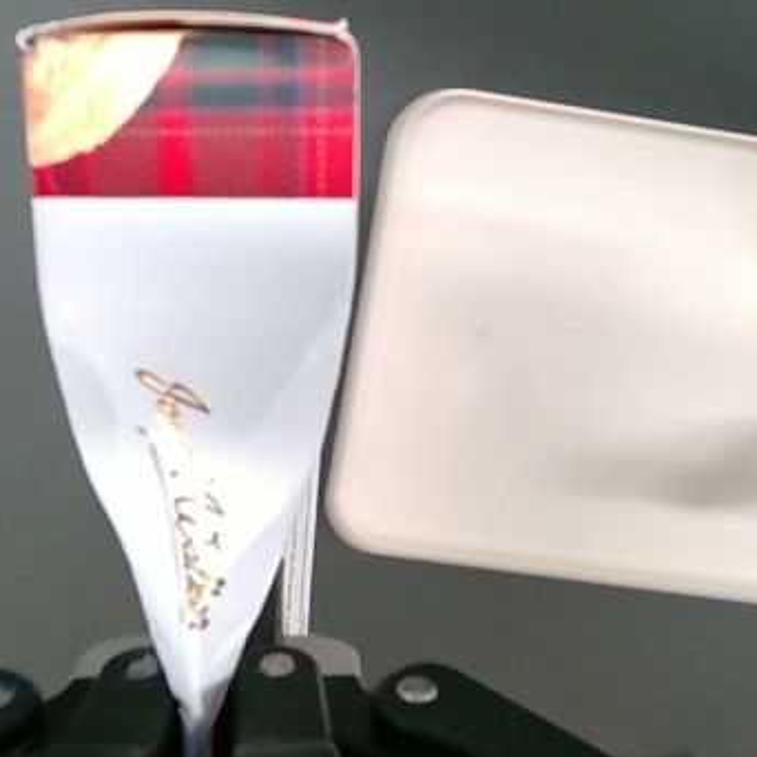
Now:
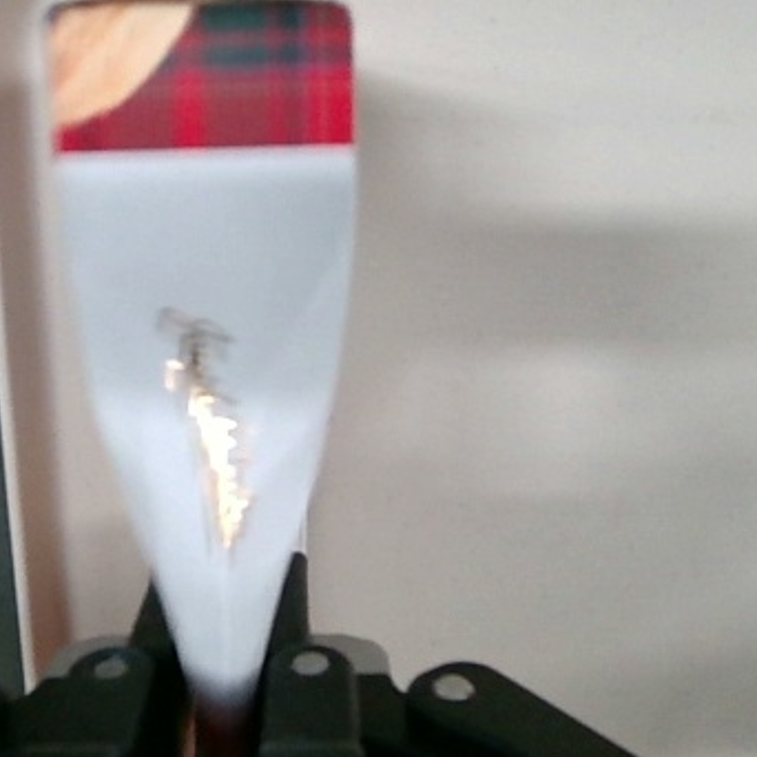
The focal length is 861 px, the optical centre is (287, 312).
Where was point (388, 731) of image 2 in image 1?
on the gripper
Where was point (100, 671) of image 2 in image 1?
on the gripper
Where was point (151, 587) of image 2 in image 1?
on the gripper
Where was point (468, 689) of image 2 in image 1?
on the gripper
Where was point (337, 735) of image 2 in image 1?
on the gripper
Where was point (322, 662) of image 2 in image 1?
on the gripper
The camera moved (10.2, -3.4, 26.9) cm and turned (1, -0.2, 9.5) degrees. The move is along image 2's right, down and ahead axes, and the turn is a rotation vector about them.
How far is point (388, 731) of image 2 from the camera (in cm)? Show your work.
Match in image 1: it moves with the camera, so can't triangulate
Depth ≈ 10.8 cm
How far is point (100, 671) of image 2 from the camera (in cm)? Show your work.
Match in image 1: it moves with the camera, so can't triangulate
Depth ≈ 11.6 cm
